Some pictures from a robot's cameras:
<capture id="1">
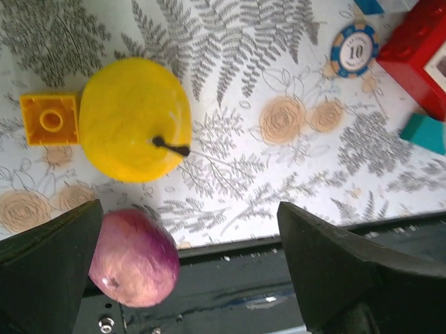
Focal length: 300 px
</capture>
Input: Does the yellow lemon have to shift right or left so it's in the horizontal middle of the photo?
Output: Right.
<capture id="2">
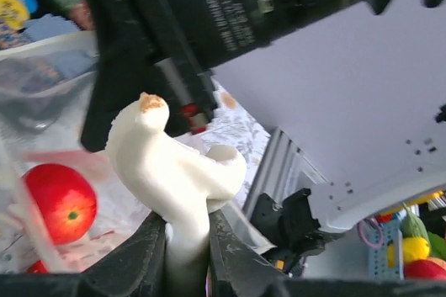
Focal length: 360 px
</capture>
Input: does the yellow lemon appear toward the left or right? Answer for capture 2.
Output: Right.
